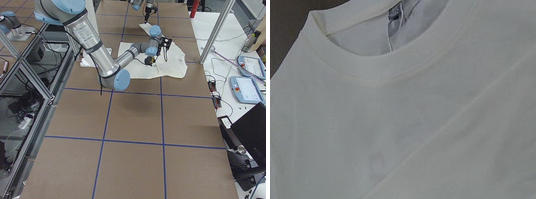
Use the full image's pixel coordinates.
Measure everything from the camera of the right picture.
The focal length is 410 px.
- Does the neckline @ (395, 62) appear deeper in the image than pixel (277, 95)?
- no
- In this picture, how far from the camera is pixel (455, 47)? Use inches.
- Depth: 12.4 in.
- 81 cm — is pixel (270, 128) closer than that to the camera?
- yes
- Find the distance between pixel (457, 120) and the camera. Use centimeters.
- Pixel (457, 120) sits about 30.7 cm away.
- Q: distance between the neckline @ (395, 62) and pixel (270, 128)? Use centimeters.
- Close to 16.2 cm.
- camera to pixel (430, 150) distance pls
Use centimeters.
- The camera is 31.7 cm from pixel (430, 150).
